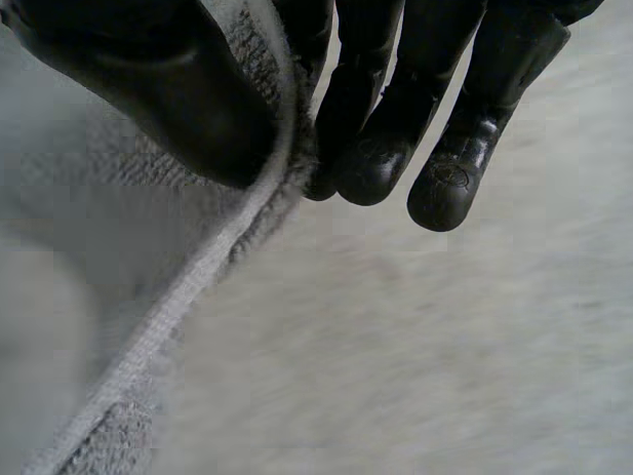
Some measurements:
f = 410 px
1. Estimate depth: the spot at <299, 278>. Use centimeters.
56.1cm
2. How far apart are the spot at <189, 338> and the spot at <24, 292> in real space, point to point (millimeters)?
210mm
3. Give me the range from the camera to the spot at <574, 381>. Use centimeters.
61.3cm
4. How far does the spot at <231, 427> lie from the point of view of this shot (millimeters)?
515mm
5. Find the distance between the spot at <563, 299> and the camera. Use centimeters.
62.5cm
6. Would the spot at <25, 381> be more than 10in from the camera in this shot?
yep
